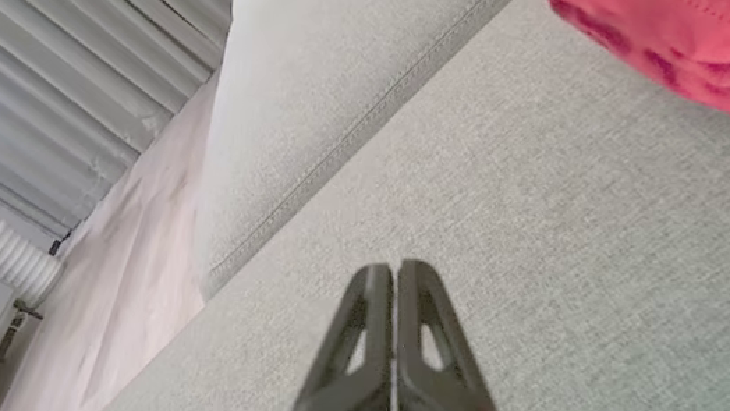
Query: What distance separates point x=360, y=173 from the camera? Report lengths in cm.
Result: The camera is 38.9 centimetres from point x=360, y=173.
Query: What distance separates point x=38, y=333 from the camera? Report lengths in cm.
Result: The camera is 289.4 centimetres from point x=38, y=333.
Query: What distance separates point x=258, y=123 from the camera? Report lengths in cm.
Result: The camera is 70.2 centimetres from point x=258, y=123.
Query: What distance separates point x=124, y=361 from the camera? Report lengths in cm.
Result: The camera is 179.6 centimetres from point x=124, y=361.
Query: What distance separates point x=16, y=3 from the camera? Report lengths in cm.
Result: The camera is 348.4 centimetres from point x=16, y=3.
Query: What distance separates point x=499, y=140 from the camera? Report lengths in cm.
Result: The camera is 28.3 centimetres from point x=499, y=140.
